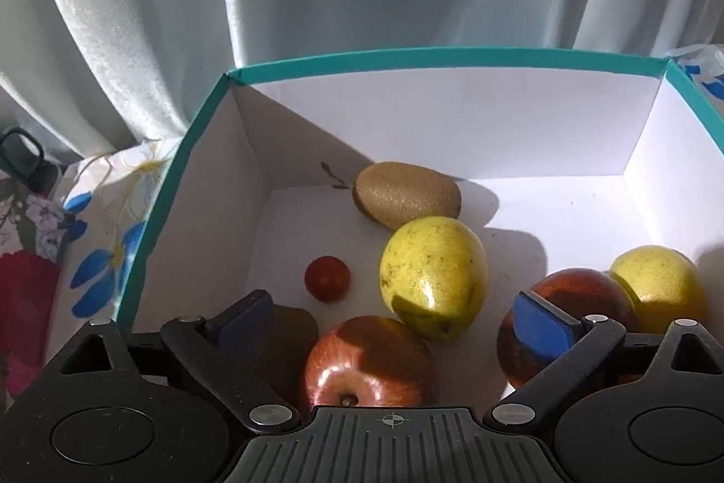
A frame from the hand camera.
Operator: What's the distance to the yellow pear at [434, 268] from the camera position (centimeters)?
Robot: Looks like 18.7cm.
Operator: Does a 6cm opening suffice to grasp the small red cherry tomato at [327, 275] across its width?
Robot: yes
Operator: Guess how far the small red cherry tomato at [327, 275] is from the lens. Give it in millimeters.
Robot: Looks like 234mm.
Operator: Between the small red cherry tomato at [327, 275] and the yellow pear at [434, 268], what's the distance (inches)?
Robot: Roughly 2.9in in a straight line.
